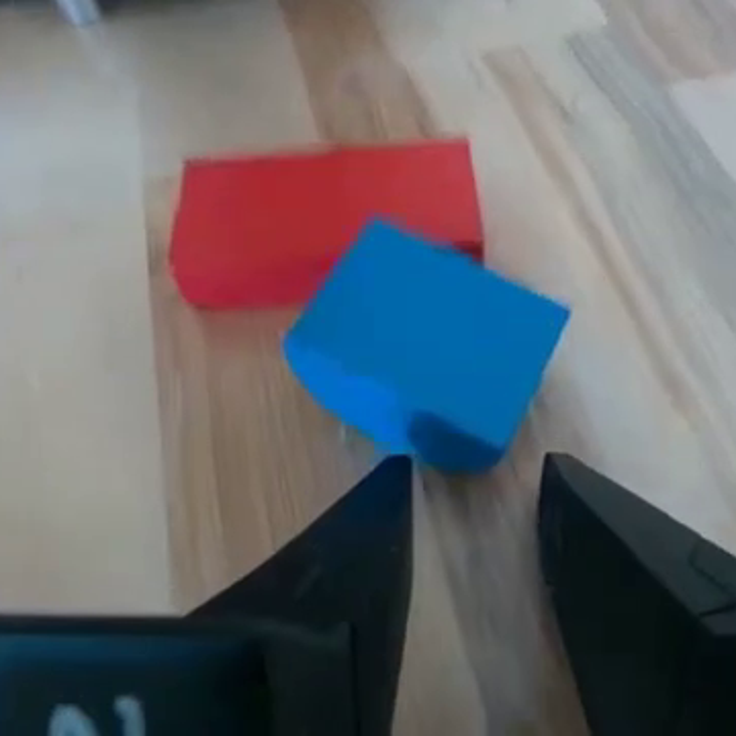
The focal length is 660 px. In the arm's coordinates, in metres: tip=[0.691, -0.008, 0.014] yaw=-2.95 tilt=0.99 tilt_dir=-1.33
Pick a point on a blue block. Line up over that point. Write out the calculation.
Blue block: at (428, 352)
Where the gripper would land: (480, 482)
Error right in the picture ≈ -0.006 m
Error up in the picture ≈ 0.003 m
Picture right, in the arm's axes = (cos(yaw), sin(yaw)) = (cos(-2.95), sin(-2.95)) = (-0.982, -0.190)
Picture up, in the arm's axes = (-sin(yaw), cos(yaw)) = (0.190, -0.982)
Move = error right * picture right + error up * picture up = -0.006 * (-0.982, -0.190) + 0.003 * (0.190, -0.982) = (0.006, -0.002) m
Target = tip + move = (0.691, -0.008) + (0.006, -0.002) = (0.697, -0.010) m
Length of the move = sqrt(0.006^2 + (-0.002)^2) = 0.006 m
Lined up already (within 0.02 m)? 0.006 < 0.02, so yes
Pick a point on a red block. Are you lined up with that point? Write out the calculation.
Red block: at (326, 215)
Where the gripper would land: (480, 482)
Error right in the picture ≈ -0.023 m
Error up in the picture ≈ 0.036 m
Picture right, in the arm's axes = (cos(yaw), sin(yaw)) = (cos(-2.95), sin(-2.95)) = (-0.982, -0.190)
Picture up, in the arm's axes = (-sin(yaw), cos(yaw)) = (0.190, -0.982)
Move = error right * picture right + error up * picture up = -0.023 * (-0.982, -0.190) + 0.036 * (0.190, -0.982) = (0.029, -0.031) m
Target = tip + move = (0.691, -0.008) + (0.029, -0.031) = (0.720, -0.039) m
Length of the move = sqrt(0.029^2 + (-0.031)^2) = 0.042 m
Lined up (within 0.02 m)? 0.042 >= 0.02, so no
